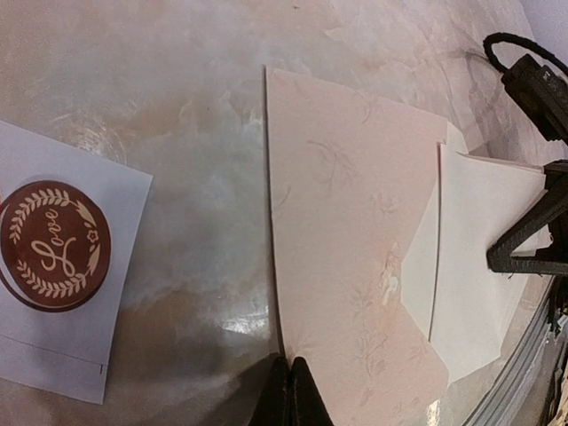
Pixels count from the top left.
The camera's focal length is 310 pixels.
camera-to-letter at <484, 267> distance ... 16.9 centimeters
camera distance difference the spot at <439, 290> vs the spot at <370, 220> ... 2.6 centimeters
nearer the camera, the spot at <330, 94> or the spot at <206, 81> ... the spot at <206, 81>
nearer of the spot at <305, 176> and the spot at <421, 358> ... the spot at <305, 176>
